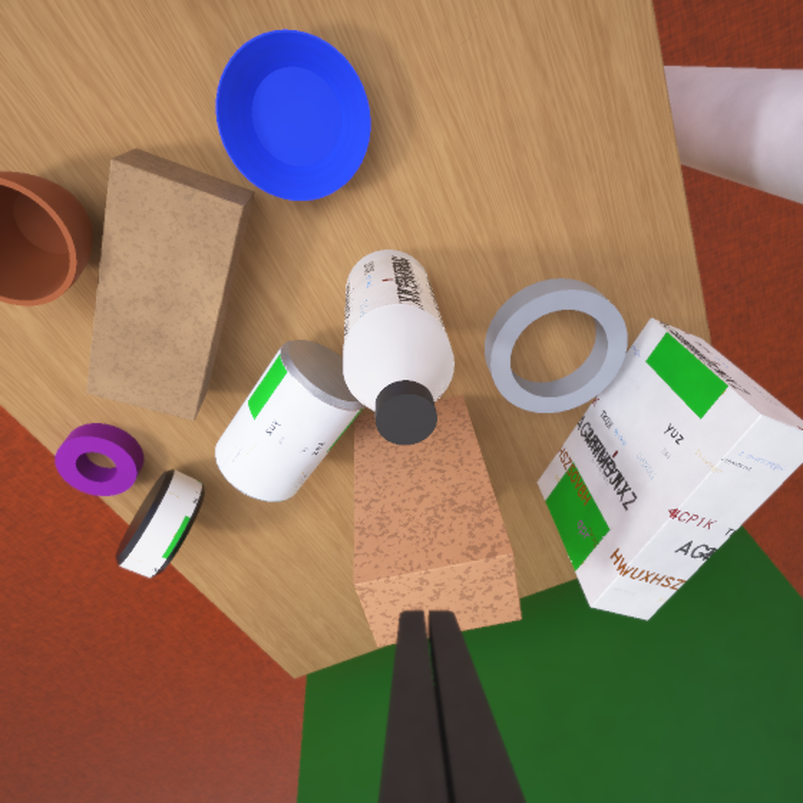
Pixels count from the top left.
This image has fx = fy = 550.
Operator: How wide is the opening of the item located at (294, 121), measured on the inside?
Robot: 8.8 cm.
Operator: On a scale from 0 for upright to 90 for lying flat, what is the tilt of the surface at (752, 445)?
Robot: 90°.
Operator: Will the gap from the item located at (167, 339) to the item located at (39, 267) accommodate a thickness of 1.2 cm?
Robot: Nope.
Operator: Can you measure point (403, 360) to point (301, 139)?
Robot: 17.2 cm.
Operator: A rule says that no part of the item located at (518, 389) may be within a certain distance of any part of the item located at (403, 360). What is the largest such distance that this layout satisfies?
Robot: 5.3 cm.
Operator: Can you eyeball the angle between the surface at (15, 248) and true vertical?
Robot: 21°.
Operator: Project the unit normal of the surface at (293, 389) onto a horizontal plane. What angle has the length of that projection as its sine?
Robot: 33°.
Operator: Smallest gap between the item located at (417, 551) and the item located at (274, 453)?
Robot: 1.5 cm.
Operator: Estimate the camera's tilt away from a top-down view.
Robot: 32°.
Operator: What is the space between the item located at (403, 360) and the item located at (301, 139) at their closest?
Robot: 5.2 cm.
